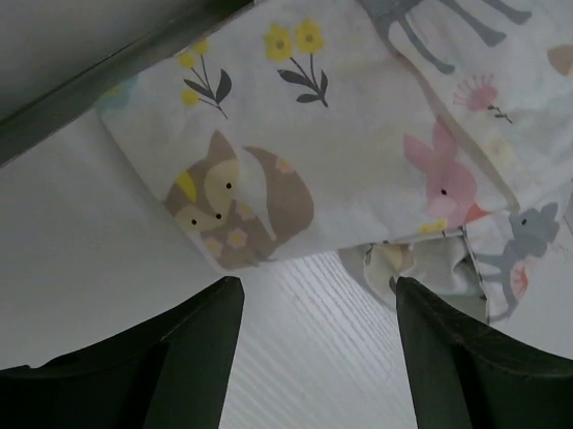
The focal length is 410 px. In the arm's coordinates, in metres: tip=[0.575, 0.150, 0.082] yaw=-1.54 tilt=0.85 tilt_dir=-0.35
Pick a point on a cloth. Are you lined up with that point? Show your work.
Cloth: at (425, 120)
Where the gripper would land if it went straight down: (286, 266)
Offset right in the image ≈ 0.065 m
Offset up in the image ≈ 0.066 m
Image right, in the arm's axes = (cos(yaw), sin(yaw)) = (cos(-1.54), sin(-1.54)) = (0.031, -1.000)
Image up, in the arm's axes = (-sin(yaw), cos(yaw)) = (1.000, 0.031)
Move = offset right × image right + offset up × image up = 0.065 × (0.031, -1.000) + 0.066 × (1.000, 0.031) = (0.068, -0.063) m
New position = tip + move = (0.575, 0.150) + (0.068, -0.063) = (0.643, 0.087) m
Distance to move = √(0.068² + (-0.063)²) = 0.093 m
Lined up (within 0.02 m)? 0.093 ≥ 0.02, so no
